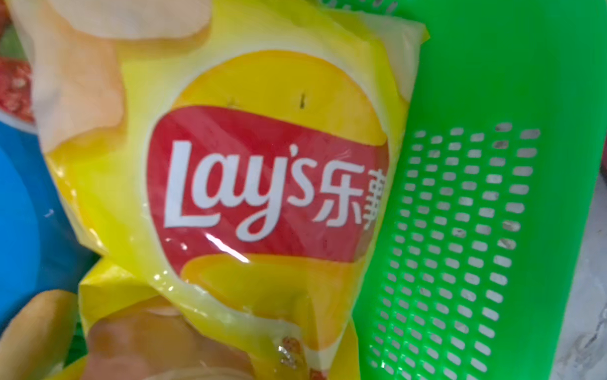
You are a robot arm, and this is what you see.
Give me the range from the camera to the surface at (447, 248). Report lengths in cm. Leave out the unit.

16.8

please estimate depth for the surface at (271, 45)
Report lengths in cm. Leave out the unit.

9.7

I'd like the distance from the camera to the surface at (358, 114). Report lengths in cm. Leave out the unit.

11.0

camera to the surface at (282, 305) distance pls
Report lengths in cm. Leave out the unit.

9.6

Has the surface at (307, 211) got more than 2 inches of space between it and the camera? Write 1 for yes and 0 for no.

1

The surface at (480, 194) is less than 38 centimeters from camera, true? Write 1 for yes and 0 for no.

1

